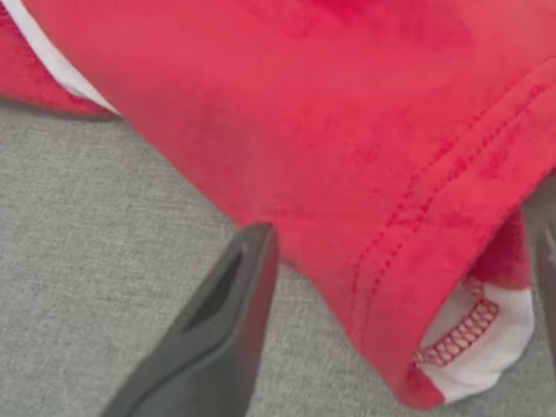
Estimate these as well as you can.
Taking depth into account, the spot at (95, 173) and the spot at (211, 162) are 62 mm apart.
The range from the camera to the spot at (347, 59) is 145 mm.
In this image, the depth of the spot at (211, 162) is roughly 155 mm.
The depth of the spot at (47, 73) exceeds that of the spot at (426, 60) by 94 mm.
The segment joining the spot at (47, 73) and the spot at (248, 140) has a length of 110 mm.
